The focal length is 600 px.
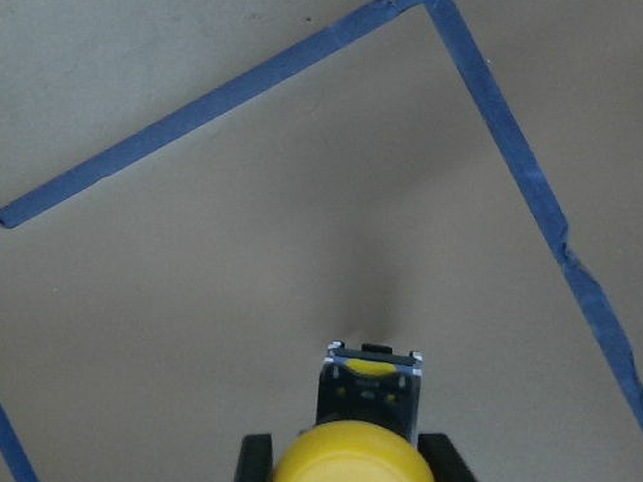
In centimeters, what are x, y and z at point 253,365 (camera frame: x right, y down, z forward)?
(-2.7, 5.0, 24.0)

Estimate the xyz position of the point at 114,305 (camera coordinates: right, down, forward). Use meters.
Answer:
(-0.085, 0.027, 0.245)

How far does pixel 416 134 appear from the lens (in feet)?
0.758

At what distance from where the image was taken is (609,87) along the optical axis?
223mm

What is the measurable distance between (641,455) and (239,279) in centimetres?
16.4

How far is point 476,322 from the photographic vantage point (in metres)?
0.230

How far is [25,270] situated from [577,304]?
8.66 inches

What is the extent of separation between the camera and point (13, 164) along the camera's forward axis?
0.813 feet

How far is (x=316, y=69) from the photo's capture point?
0.234 meters

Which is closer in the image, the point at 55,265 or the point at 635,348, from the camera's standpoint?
the point at 635,348

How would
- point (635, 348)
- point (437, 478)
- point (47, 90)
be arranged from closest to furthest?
point (437, 478)
point (635, 348)
point (47, 90)

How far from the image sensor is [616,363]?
0.740ft

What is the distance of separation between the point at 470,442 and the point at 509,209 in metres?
0.090

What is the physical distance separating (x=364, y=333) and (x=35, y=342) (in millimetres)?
138

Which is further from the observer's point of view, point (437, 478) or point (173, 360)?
point (173, 360)

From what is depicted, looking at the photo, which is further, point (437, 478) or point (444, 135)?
point (444, 135)

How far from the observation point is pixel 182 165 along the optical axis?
24.0cm

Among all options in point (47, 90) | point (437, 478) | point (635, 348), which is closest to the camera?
point (437, 478)

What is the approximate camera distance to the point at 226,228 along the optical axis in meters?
0.239

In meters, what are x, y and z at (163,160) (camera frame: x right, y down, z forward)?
(-0.064, -0.032, 0.241)

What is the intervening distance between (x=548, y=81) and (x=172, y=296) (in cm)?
16.6

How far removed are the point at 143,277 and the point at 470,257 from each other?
0.130 meters

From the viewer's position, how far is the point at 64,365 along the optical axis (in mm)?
248
